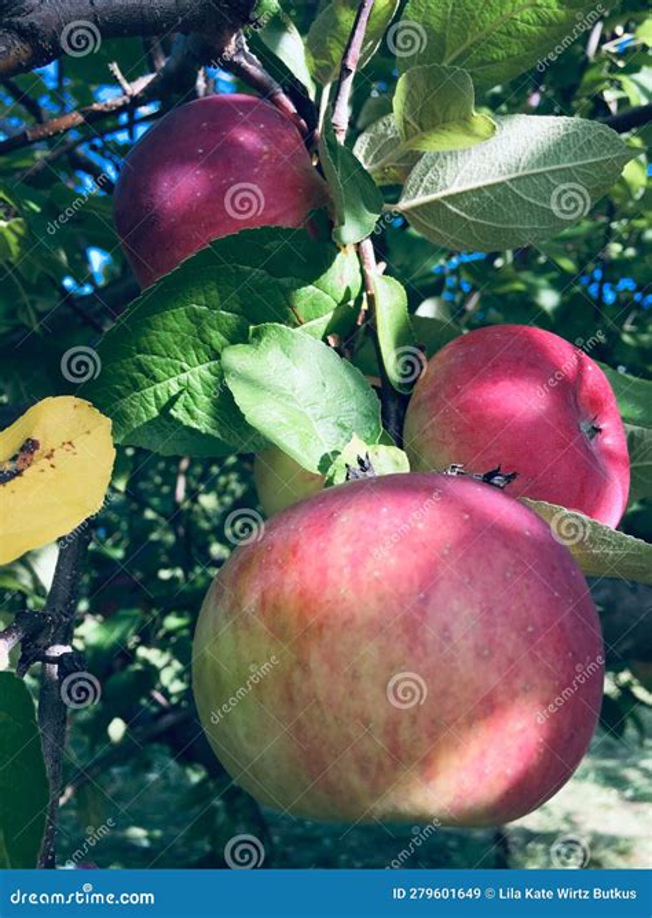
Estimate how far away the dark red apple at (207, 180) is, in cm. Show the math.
Edges: (113, 216), (304, 141)
Real size ≈ 5.3 cm
Size in the image = √((304 − 113)² + (216 − 141)²) = 205 px
Focal length ≈ 830 px
Distance = focal length × real size ÷ size in the image = 830 × 5.3 ÷ 205 = 21.5 cm
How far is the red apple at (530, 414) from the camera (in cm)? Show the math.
Edges: (407, 408), (631, 476)
Real size ≈ 5.7 cm
Size in the image = √((631 − 407)² + (476 − 408)²) = 234 px
Distance = focal length × real size ÷ size in the image = 830 × 5.7 ÷ 234 = 20.2 cm
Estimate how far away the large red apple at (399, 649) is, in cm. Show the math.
Edges: (192, 649), (603, 649)
Real size ≈ 7.7 cm
Size in the image = 603 − 192 = 411 px
Distance = focal length × real size ÷ size in the image = 830 × 7.7 ÷ 411 = 15.5 cm
